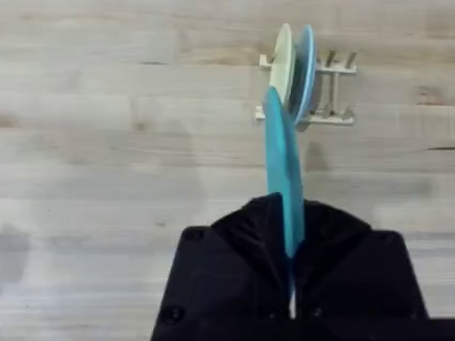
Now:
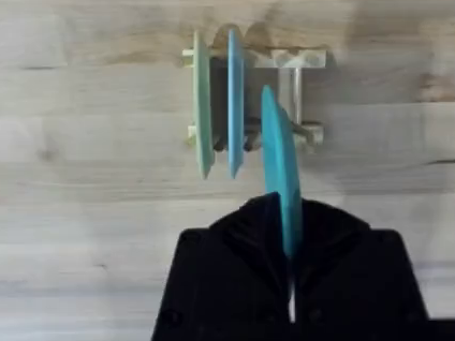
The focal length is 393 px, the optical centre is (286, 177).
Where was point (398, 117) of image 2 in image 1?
[405, 114]
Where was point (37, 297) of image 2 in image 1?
[95, 254]
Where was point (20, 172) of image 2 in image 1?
[116, 138]
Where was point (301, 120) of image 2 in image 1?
[337, 110]
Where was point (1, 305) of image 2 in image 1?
[59, 260]
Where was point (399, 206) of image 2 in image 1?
[409, 182]
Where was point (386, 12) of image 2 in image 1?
[394, 45]
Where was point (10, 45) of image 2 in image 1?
[136, 47]
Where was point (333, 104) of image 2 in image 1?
[359, 102]
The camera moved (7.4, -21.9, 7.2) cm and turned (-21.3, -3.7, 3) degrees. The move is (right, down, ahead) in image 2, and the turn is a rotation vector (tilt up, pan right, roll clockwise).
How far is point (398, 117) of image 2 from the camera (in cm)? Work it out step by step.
Same point in image 1: (405, 114)
Lens distortion: small
Corrected for the turn = (405, 114) rotated by (21.3, 3.7, -3) degrees = (446, -66)
Disparity in y = -66 - 117 = -183 px
Pixels from centre = -66 - 177 = -243 px
Depth = (focal length · move down - pixels from centre · move ahead) / disparity = (393 · (-21.9) - (-243) · 7.2) / (-183) = (-8606.7 - (-1749.6)) / (-183) = -6857.1 / (-183) = 37.5 cm
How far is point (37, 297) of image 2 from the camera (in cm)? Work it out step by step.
Same point in image 1: (95, 254)
Lens distortion: small
Corrected for the turn = (95, 254) rotated by (21.3, 3.7, -3) degrees = (127, 115)
Disparity in y = 115 - 297 = -182 px
Pixels from centre = 115 - 177 = -62 px
Depth = (focal length · move down - pixels from centre · move ahead) / disparity = (393 · (-21.9) - (-62) · 7.2) / (-182) = (-8606.7 - (-446.4)) / (-182) = -8160.3 / (-182) = 44.8 cm
